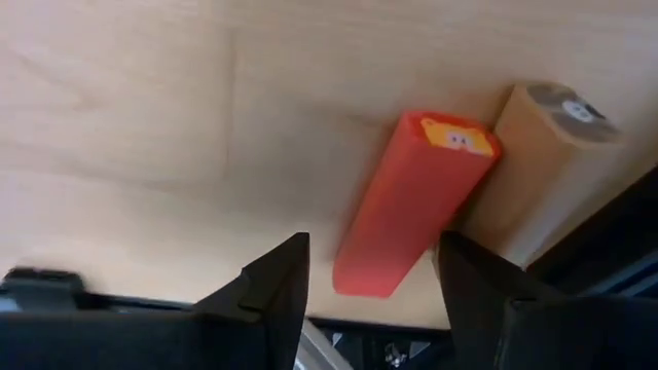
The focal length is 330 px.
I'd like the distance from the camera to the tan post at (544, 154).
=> 7.3 centimetres
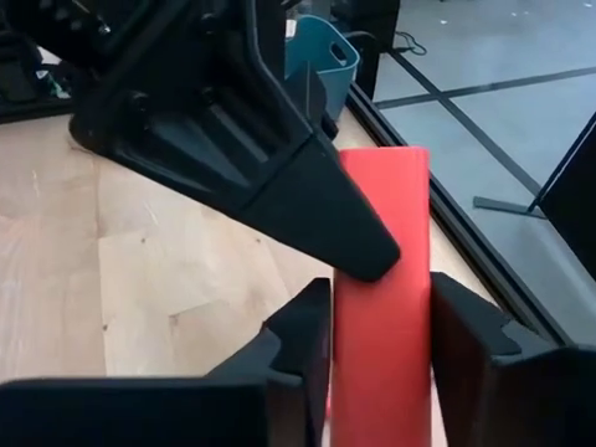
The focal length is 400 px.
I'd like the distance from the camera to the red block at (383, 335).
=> 9.6 centimetres
